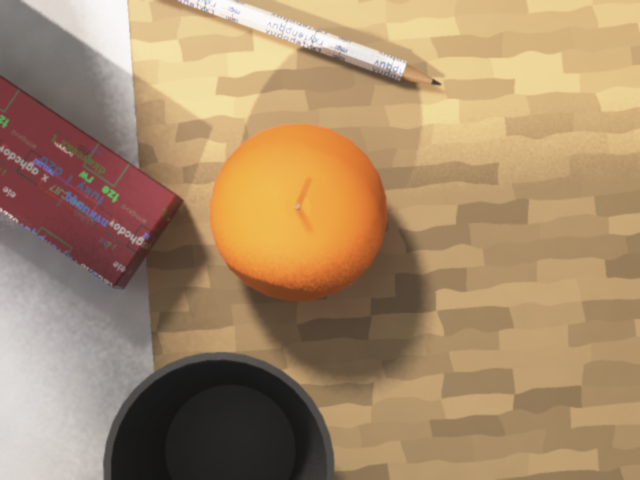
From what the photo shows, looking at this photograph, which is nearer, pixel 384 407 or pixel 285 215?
pixel 285 215

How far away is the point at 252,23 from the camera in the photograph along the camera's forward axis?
712 millimetres

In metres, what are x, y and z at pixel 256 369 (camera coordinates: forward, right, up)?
(0.636, -0.025, -0.052)

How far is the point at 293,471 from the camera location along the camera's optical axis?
0.701 meters

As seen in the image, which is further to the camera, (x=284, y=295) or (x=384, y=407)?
(x=384, y=407)

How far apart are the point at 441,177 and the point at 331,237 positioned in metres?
0.088

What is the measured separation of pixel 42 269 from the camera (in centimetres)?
71.3

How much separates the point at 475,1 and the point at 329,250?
14.7 cm

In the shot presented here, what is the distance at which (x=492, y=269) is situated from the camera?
28.11 inches

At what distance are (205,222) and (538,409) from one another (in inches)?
6.71

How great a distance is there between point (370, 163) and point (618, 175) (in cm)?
12.1

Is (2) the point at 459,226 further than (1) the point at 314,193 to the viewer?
Yes

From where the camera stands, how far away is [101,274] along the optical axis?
26.65 inches

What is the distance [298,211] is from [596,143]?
15.4 cm

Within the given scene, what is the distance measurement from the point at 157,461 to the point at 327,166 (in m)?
0.152

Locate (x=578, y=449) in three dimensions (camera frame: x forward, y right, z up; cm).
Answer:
(71.0, 11.5, -9.3)

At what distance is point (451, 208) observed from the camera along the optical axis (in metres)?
0.715

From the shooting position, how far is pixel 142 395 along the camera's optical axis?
24.85 inches

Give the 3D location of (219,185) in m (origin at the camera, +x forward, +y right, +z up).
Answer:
(0.665, -0.042, 0.023)

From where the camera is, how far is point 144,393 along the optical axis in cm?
63.1

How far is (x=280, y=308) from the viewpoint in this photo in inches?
28.07
